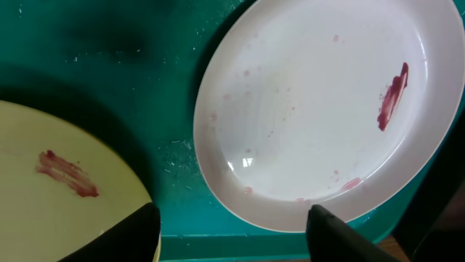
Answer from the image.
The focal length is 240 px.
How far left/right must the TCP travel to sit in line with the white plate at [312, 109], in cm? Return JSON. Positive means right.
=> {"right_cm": 5.6}
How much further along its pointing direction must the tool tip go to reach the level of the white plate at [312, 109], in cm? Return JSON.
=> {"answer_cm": 8.5}
